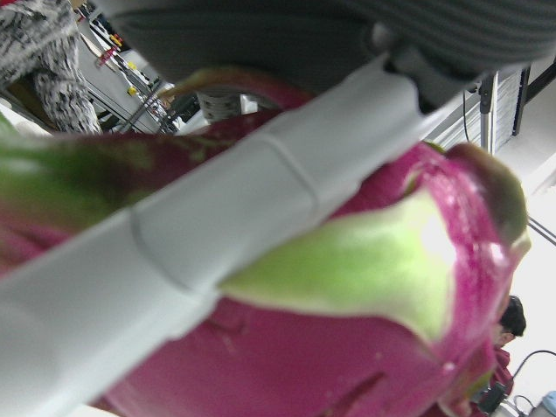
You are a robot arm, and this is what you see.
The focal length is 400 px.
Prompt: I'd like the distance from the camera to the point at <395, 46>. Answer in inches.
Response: around 2.9 inches

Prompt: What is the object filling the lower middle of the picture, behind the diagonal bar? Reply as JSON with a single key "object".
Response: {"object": "dragon fruit"}

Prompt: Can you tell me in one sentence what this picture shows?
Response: A pink dragon fruit with green scales is seen very close up behind a light grey segmented bar, with a dark ribbed part above and a cluttered room with a person in the background.

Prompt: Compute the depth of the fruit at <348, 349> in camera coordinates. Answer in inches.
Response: around 3.1 inches

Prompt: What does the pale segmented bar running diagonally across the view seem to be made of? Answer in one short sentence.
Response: It seems to be made of smooth, light grey plastic.

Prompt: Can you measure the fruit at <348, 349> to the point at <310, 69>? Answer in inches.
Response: around 2.4 inches

